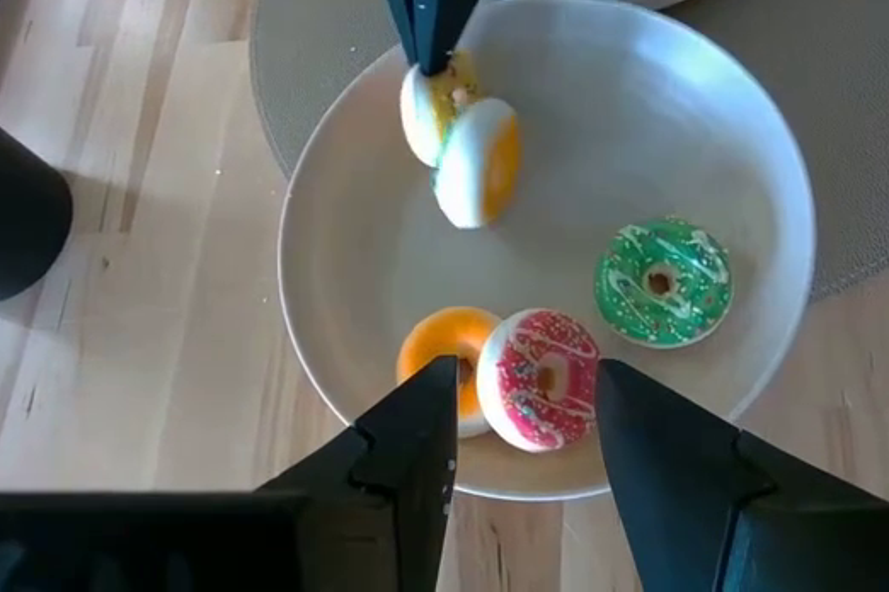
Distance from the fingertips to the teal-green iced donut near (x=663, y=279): 11 centimetres.
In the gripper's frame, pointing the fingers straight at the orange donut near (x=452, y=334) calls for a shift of 2 centimetres left and 3 centimetres down.
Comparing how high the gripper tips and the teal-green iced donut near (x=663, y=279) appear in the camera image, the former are lower.
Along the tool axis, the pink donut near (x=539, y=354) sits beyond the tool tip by 7 centimetres.
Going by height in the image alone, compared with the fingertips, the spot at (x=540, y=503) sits lower.
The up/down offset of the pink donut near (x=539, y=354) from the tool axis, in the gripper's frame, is 3 centimetres down.
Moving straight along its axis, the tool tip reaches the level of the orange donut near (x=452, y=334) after 9 centimetres.
